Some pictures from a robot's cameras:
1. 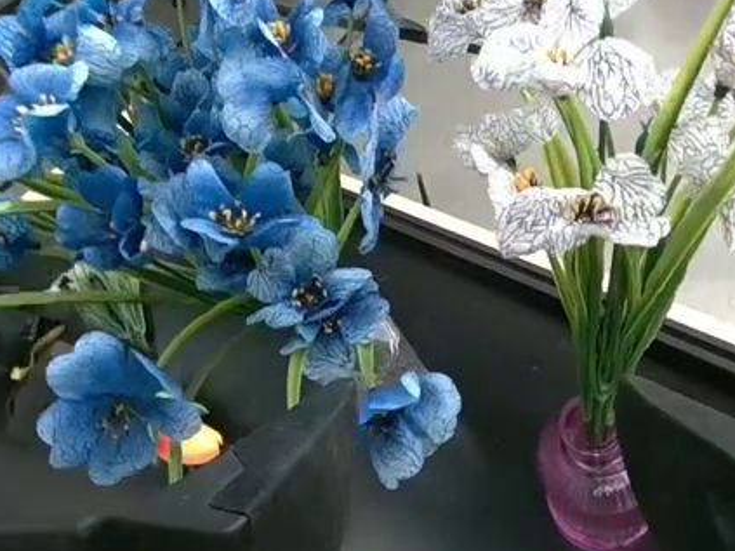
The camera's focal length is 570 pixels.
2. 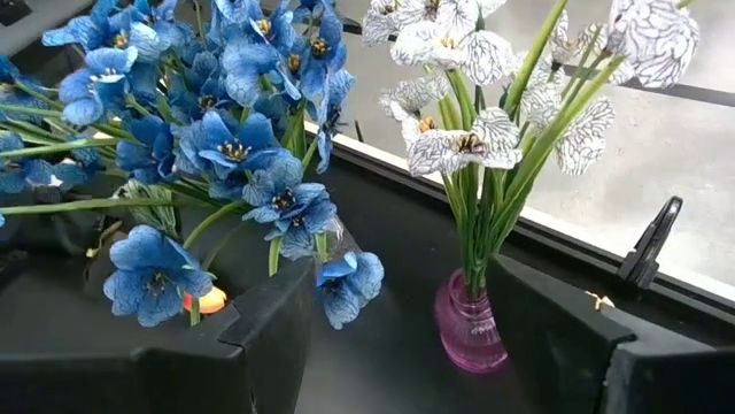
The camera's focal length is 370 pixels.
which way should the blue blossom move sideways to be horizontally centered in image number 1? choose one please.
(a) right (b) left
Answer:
a
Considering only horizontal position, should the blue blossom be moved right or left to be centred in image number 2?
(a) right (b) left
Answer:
a
